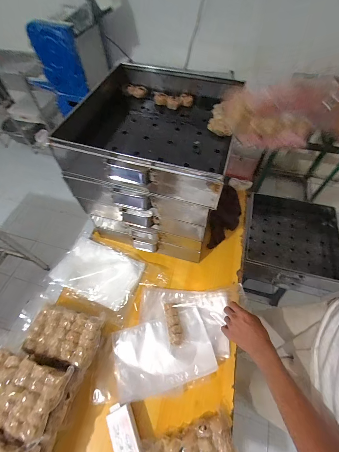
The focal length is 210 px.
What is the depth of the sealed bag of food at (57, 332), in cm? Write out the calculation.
Opposite edges: (28, 328), (97, 348)
True span ≈ 19.4 cm
Span in the image = √((97 - 28)² + (348 - 328)²) = 72 px
Distance from the camera = focal length · true span / span in the image = 210 · 19.4 / 72 = 56.6 cm
